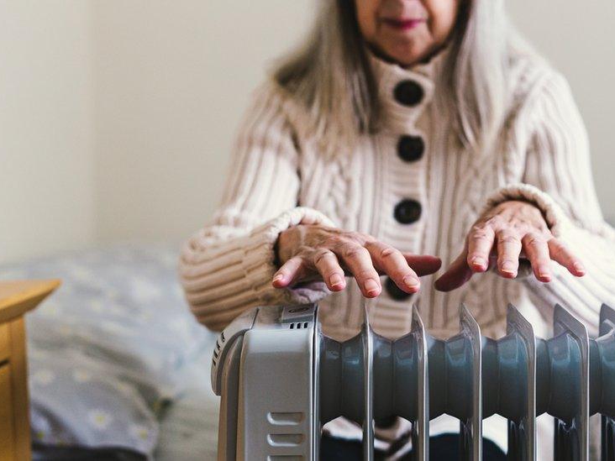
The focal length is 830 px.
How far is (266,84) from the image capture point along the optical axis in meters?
1.19

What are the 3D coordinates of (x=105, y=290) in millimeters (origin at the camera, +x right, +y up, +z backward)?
(-421, -126, -1744)

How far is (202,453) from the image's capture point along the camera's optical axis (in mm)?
1229

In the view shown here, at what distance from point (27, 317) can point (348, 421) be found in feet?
2.55

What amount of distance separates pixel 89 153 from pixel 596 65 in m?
1.37

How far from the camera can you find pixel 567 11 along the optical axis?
2005 millimetres

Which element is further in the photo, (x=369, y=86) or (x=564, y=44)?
(x=564, y=44)

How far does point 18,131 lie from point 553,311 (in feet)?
4.82

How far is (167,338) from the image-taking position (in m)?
1.64

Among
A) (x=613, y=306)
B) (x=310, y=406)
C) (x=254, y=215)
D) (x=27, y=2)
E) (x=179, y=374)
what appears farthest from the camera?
(x=27, y=2)

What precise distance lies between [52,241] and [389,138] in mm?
1279

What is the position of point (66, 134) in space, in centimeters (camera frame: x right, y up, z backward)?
(-63, 25, -219)

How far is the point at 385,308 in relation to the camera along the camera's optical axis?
3.42 feet

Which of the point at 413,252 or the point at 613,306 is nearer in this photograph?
the point at 613,306

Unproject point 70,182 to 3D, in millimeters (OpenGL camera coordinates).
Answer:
(-630, 127, -2224)

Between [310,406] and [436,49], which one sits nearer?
[310,406]

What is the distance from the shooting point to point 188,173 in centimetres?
232

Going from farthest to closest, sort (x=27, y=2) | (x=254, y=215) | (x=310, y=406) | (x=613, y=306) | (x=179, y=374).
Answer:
(x=27, y=2)
(x=179, y=374)
(x=254, y=215)
(x=613, y=306)
(x=310, y=406)

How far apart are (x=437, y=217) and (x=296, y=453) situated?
0.52 m

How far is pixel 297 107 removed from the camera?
1.14 meters

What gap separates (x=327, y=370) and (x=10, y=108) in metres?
1.45

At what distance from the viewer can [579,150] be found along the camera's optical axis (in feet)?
3.47

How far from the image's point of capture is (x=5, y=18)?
1866 mm
